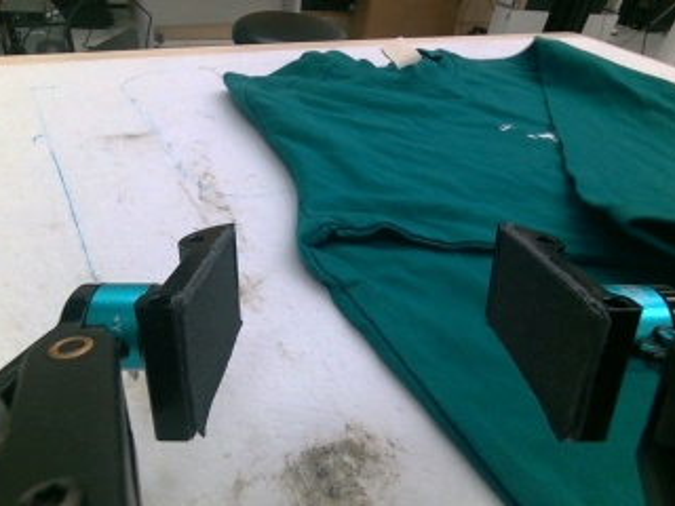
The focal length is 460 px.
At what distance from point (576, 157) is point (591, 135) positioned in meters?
0.049

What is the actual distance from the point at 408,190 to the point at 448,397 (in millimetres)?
113

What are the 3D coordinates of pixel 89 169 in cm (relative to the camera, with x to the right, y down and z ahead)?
(-12.0, -4.0, 21.8)

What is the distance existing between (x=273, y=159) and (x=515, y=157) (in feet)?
0.484

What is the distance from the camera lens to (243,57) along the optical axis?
0.374 meters

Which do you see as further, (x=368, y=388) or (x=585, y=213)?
(x=585, y=213)

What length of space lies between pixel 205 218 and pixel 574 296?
158mm

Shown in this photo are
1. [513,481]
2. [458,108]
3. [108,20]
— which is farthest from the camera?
[108,20]

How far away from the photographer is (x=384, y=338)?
0.158m

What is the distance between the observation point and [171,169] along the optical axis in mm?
228

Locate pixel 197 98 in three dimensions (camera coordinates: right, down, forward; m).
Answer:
(-0.093, -0.103, 0.300)

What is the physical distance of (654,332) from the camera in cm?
7.6

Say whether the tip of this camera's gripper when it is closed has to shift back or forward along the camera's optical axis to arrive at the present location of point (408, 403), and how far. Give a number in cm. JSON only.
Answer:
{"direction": "forward", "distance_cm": 2.9}

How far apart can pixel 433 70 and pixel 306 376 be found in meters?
0.301

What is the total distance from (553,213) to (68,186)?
235mm

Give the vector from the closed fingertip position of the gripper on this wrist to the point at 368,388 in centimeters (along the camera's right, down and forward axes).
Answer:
(0.3, 3.6, 3.2)

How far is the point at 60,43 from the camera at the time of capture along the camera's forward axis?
4.229 ft

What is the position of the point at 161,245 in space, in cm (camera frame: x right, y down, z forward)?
(-7.1, -0.3, 18.3)

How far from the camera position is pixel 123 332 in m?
0.076

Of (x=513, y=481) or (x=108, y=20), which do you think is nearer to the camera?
(x=513, y=481)

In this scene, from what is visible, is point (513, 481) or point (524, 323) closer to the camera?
point (524, 323)

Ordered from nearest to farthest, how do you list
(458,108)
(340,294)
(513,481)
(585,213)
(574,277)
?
1. (574,277)
2. (513,481)
3. (340,294)
4. (585,213)
5. (458,108)

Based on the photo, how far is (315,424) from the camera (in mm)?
133

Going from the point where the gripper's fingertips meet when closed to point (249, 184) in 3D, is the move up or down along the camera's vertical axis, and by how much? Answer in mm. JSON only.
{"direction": "up", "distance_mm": 42}

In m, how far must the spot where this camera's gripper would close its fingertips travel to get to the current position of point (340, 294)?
0.059

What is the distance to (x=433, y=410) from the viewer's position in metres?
0.141

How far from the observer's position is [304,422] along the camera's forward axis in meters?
0.133
